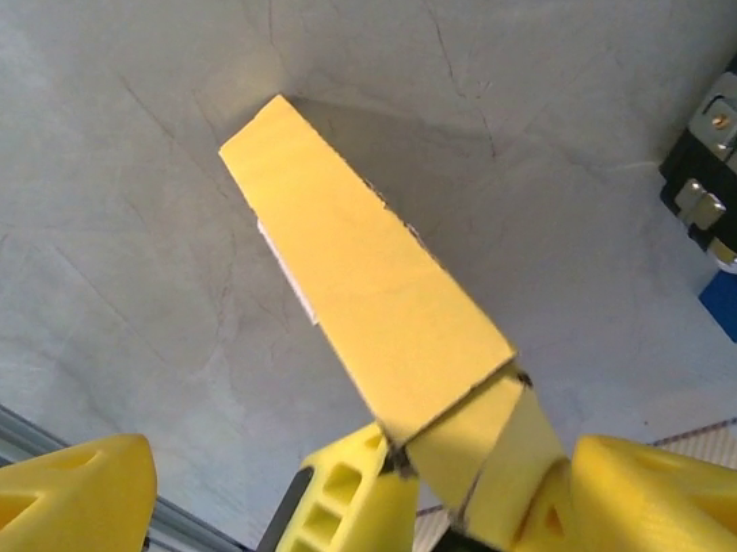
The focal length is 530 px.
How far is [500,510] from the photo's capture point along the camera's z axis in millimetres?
118

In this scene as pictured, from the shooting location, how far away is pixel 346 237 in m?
0.131

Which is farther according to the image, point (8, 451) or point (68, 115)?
point (8, 451)

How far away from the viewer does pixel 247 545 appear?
56.9cm

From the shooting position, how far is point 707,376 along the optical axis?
482 mm

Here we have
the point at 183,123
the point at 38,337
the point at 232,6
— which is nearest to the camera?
the point at 232,6

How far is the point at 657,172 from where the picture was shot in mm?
258

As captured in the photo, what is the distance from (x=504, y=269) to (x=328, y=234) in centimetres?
17.9

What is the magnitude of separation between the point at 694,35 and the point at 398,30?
11.9 centimetres

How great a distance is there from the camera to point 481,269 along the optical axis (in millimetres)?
288

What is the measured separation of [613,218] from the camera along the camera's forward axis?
0.278m

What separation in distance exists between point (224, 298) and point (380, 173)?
0.100 metres

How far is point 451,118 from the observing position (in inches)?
8.19

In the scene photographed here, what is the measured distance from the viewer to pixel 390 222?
127 millimetres

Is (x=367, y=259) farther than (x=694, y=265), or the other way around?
(x=694, y=265)

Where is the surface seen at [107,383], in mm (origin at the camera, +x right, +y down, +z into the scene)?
(-145, 60, 293)

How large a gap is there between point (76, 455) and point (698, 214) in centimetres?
23.7

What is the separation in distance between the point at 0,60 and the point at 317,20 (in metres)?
0.097

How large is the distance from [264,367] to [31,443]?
154mm

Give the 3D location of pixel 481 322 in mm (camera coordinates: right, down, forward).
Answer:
(22, 9, 105)

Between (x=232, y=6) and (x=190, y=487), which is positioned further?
(x=190, y=487)

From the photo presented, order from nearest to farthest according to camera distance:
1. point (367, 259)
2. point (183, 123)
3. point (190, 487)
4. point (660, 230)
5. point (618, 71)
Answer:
point (367, 259)
point (183, 123)
point (618, 71)
point (660, 230)
point (190, 487)

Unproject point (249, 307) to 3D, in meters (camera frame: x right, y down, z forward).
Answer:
(-0.060, 0.016, 0.270)
